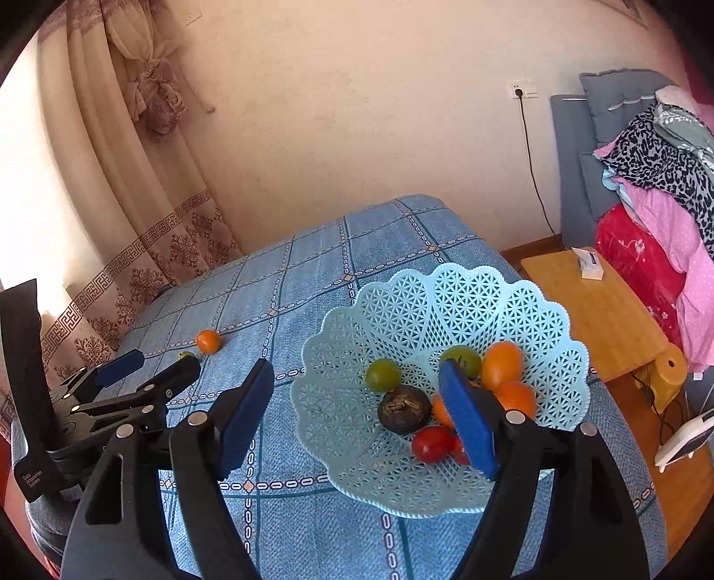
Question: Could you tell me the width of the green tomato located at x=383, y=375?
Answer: 3.0 cm

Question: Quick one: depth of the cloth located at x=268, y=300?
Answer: 42.7 cm

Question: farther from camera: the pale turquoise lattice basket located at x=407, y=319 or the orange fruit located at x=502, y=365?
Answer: the pale turquoise lattice basket

